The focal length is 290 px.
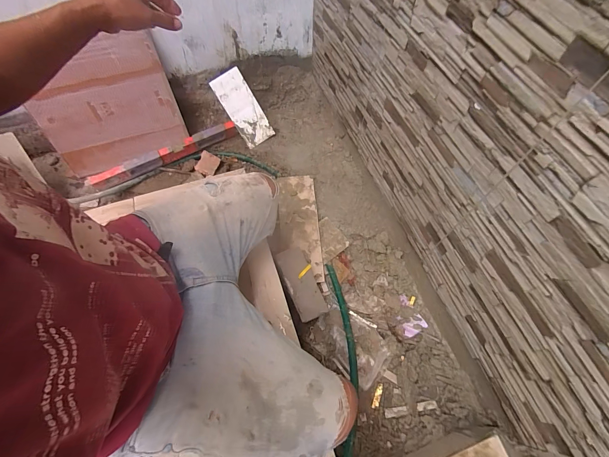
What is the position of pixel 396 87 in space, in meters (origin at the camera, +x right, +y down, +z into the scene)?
(0.194, -0.298, 0.619)

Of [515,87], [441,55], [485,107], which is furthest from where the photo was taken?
[441,55]

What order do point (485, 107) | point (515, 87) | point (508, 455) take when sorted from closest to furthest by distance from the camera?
point (515, 87) → point (485, 107) → point (508, 455)

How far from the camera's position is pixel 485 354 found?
0.59m

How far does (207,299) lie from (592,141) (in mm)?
543

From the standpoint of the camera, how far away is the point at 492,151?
0.44 m

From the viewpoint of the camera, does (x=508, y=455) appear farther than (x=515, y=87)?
Yes

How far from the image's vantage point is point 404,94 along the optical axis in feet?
1.96

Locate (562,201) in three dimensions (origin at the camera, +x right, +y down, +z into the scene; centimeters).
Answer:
(32.3, -3.4, 36.6)

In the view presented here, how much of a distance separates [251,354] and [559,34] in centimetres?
56.3

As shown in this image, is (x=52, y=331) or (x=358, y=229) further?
(x=358, y=229)

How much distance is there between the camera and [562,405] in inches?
17.64

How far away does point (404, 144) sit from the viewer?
2.134ft

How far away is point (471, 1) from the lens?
40.1cm

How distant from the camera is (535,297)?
440 millimetres

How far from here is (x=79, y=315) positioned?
272 millimetres

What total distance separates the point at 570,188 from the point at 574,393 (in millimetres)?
303

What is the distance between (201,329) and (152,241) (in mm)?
166

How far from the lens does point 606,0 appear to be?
27.4 centimetres

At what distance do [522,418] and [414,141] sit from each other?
56.6 cm

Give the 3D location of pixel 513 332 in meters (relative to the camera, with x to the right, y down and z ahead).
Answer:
(0.362, 0.180, 0.504)

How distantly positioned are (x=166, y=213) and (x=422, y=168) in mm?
518

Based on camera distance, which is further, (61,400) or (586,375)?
(586,375)
